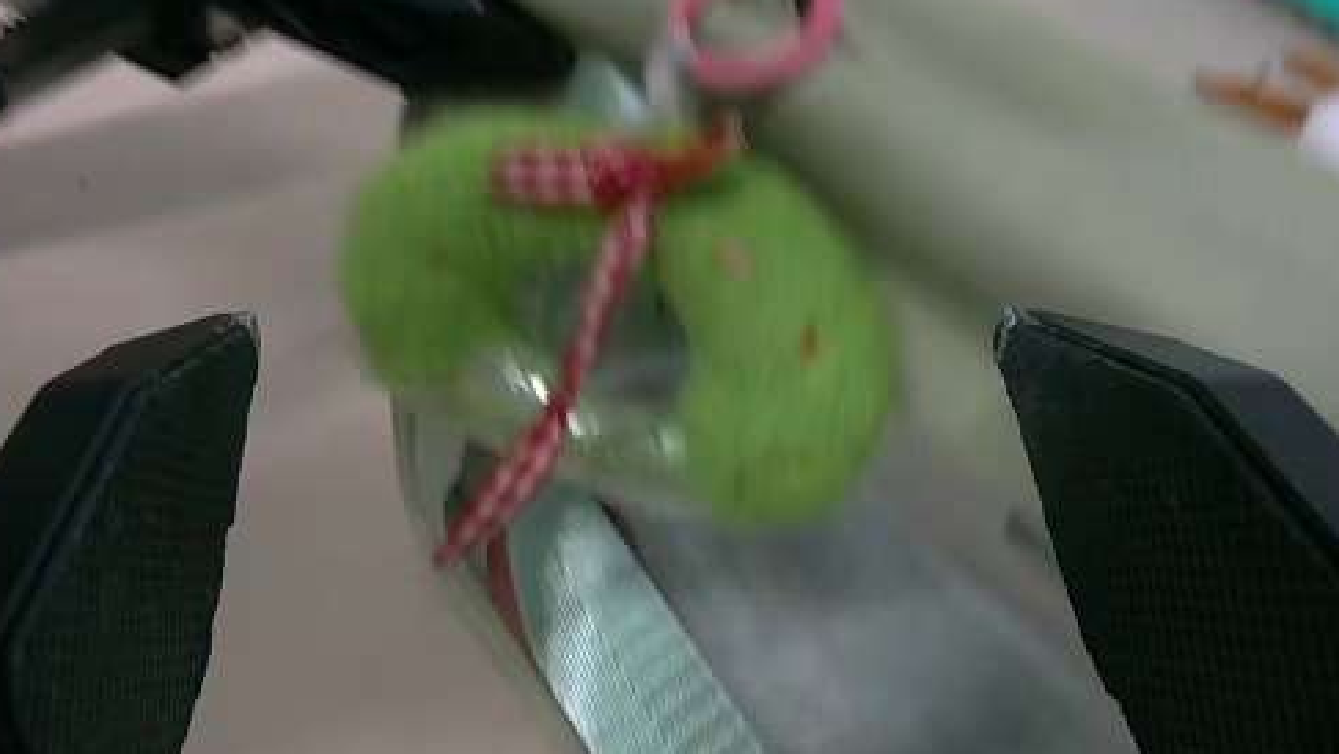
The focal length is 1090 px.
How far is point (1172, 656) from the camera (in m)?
0.076
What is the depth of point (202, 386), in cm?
8.7
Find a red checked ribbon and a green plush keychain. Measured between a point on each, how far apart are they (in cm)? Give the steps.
Red checked ribbon: at (631, 180), depth ~ 12.5 cm
Green plush keychain: at (496, 207), depth ~ 13.2 cm
Difference across the image ~ 1.6 cm
Depth difference = 13.2 - 12.5 = 0.7 cm
Distance = sqrt(difference across the image**2 + depth difference**2) = sqrt(1.6**2 + 0.7**2) = 1.7 cm
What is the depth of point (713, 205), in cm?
12.9
